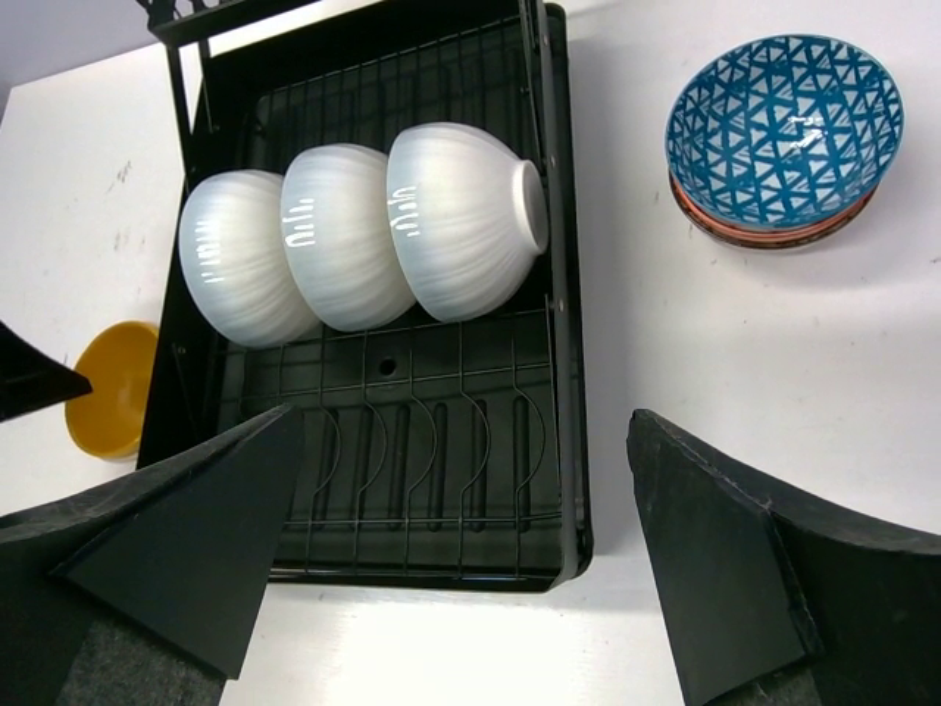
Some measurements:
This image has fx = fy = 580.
The gap from the gripper tips to the blue-patterned bowl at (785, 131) is around 32.6cm.
The forward distance from the fingertips along the approach axis to the dish rack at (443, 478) is 10.4cm.
Centering the tool tip on the dish rack calls for a sideways translation of 2.2cm to the left.
